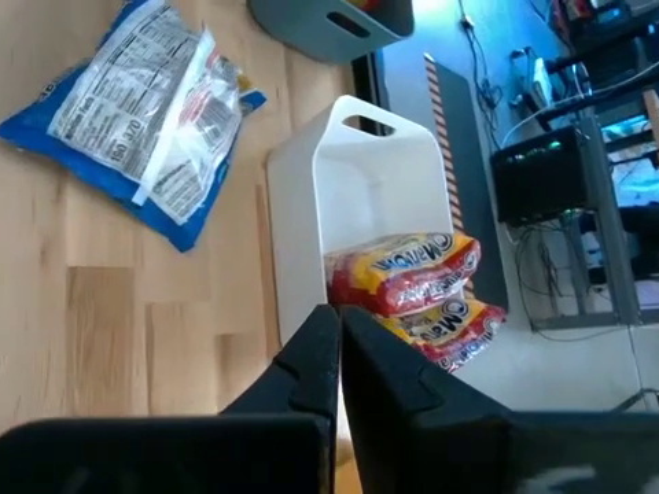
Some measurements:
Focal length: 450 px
Query: what is distance of the spot at (x=544, y=168) to the camera
Result: 2.692 m
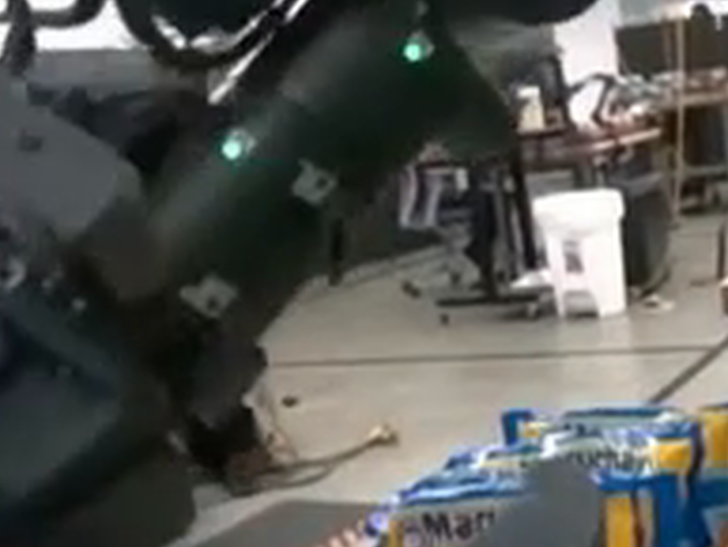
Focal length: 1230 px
Query: what is distance of the spot at (x=115, y=126) to the camera
Result: 0.347 m
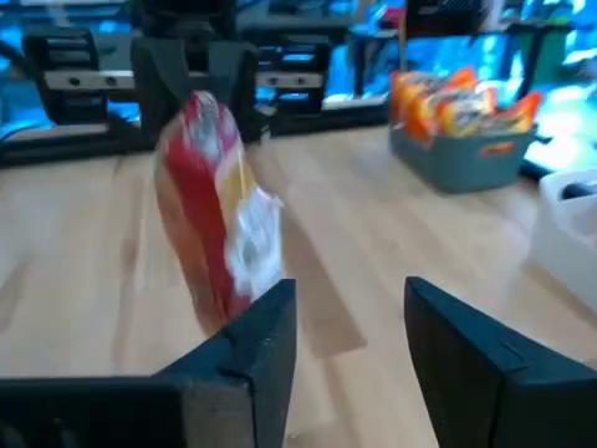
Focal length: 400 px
Query: what is distance of the spot at (x=593, y=268) to the camera
Result: 0.310 m
